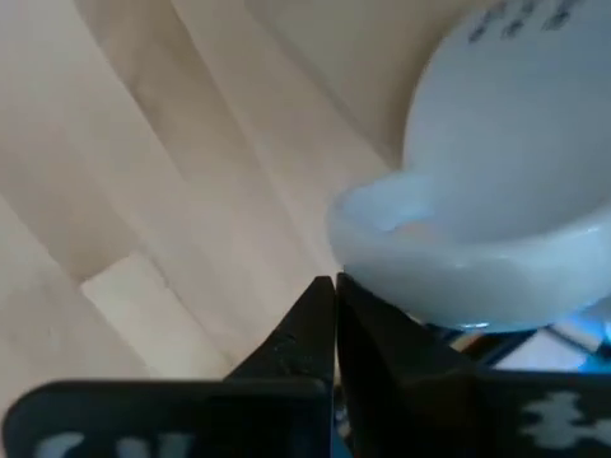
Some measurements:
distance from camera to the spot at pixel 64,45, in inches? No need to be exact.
9in, roughly.
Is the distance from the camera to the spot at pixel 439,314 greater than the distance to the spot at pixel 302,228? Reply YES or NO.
NO
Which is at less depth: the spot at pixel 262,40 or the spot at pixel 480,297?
the spot at pixel 480,297
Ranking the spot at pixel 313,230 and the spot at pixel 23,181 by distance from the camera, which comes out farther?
the spot at pixel 313,230
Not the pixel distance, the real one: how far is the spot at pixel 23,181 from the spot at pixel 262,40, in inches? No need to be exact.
It's about 6in.
